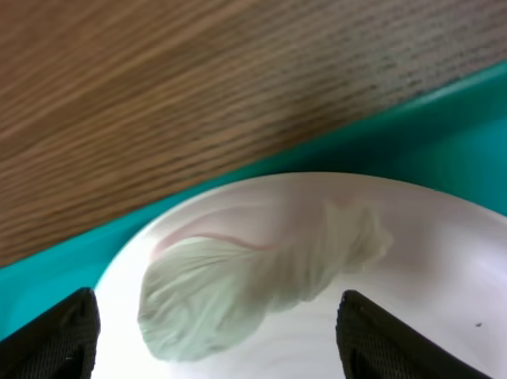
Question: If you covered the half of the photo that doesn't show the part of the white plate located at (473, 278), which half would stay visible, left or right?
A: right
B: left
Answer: A

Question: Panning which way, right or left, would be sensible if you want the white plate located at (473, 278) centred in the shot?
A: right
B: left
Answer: A

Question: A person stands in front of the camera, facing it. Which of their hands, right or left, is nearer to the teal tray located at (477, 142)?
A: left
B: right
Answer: A

